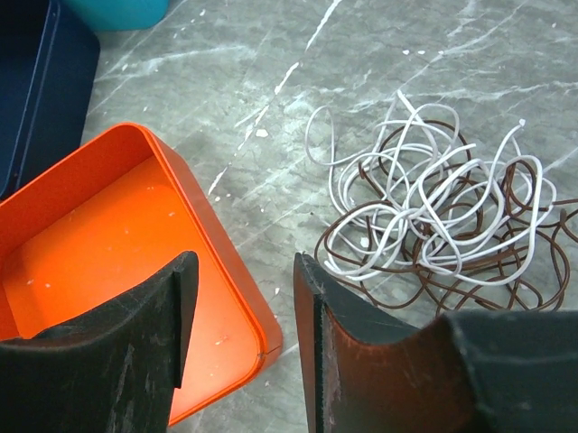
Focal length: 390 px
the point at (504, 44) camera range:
28.4 cm.
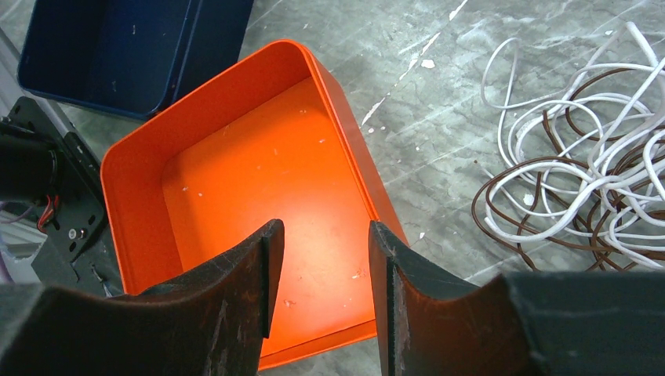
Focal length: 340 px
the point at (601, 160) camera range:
17.5 cm.
